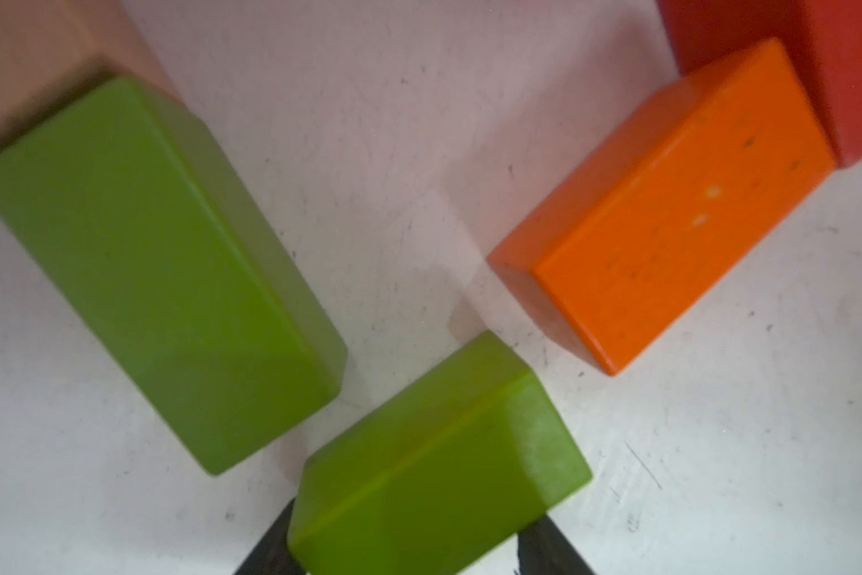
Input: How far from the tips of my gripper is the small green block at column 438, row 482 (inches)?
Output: Around 0.9in, I'd say.
